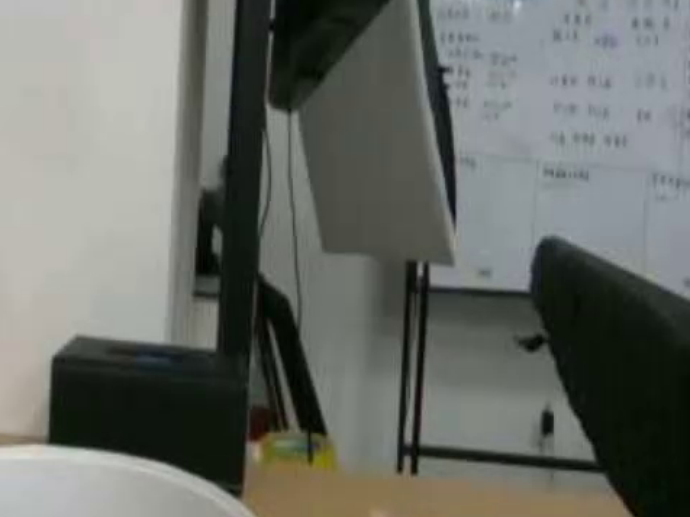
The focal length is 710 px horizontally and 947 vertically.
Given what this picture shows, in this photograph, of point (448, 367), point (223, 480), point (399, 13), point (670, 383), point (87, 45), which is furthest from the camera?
point (448, 367)

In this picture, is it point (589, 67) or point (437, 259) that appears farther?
point (589, 67)

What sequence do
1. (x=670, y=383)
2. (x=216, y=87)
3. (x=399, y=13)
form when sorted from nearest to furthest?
1. (x=670, y=383)
2. (x=399, y=13)
3. (x=216, y=87)

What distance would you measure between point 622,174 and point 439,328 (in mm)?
850

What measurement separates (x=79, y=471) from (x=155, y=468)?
5.0 cm

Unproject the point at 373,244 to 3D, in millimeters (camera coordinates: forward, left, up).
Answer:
(2092, -72, 35)

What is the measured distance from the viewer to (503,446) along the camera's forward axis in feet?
10.584

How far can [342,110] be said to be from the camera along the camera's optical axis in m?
1.987

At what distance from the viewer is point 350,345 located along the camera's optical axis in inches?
121.84

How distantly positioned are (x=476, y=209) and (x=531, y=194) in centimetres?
22.7

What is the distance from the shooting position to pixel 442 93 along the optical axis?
81.78 inches

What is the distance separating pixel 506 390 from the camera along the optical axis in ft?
10.558

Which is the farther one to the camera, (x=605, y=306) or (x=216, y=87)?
(x=216, y=87)

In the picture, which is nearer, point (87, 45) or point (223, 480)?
point (223, 480)

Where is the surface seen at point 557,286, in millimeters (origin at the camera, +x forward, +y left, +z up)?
(128, -35, -3)

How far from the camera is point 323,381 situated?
10.105 ft

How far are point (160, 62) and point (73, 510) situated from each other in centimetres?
48.6

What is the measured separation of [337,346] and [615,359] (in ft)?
9.794

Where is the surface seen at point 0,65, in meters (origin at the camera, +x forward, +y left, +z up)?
(0.772, 0.406, 0.174)

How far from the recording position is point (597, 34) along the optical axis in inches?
118.69

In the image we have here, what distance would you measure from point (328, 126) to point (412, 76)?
0.320 metres

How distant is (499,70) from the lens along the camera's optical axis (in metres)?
2.947

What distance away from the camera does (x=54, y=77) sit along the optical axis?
0.783 meters
